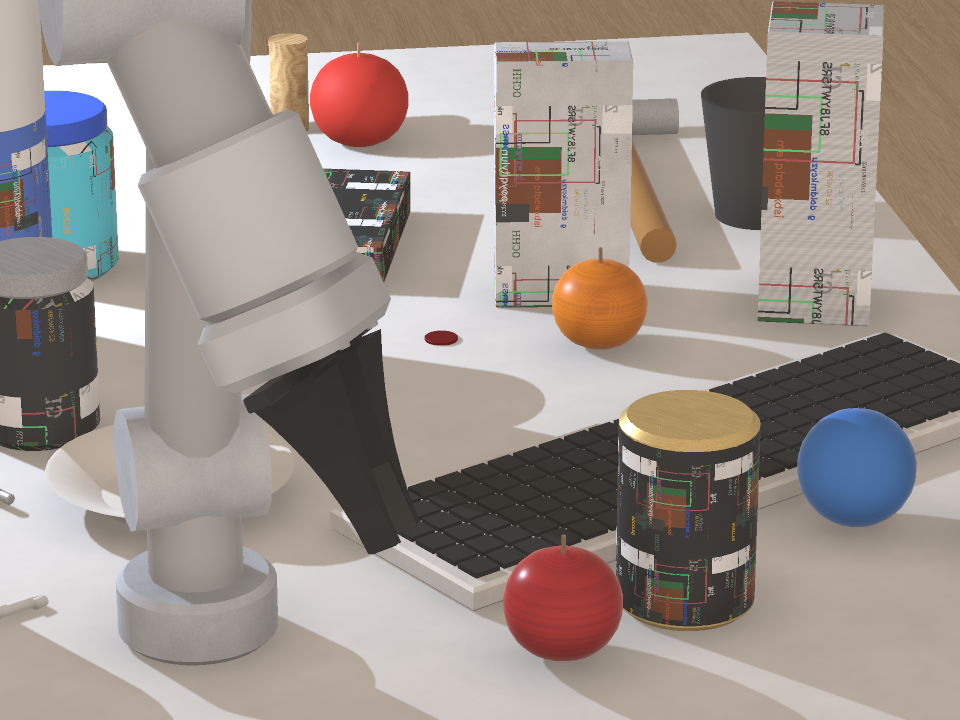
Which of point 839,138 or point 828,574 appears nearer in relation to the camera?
point 828,574

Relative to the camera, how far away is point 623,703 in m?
1.636

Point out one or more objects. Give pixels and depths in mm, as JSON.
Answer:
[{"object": "can", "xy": [687, 509], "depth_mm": 1678}]

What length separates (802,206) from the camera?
6.823 ft

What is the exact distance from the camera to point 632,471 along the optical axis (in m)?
1.687

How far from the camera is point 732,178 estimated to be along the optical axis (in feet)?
7.414

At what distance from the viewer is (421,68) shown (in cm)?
262.2

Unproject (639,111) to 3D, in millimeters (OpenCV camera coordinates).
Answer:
(120, -187, 2451)

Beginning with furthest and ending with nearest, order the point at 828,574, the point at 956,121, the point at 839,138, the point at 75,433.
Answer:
the point at 956,121 > the point at 839,138 > the point at 75,433 > the point at 828,574

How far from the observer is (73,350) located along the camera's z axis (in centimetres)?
190.5

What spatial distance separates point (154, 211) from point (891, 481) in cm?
67.0

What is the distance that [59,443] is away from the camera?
1.920 metres

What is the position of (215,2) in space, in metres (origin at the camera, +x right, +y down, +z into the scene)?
(-0.099, -0.134, 1.218)

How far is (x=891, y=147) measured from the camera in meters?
5.178

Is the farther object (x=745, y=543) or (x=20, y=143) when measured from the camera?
(x=20, y=143)

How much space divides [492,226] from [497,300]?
6.13 inches

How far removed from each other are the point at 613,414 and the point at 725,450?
30.8 cm

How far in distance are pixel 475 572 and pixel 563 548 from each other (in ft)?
0.286
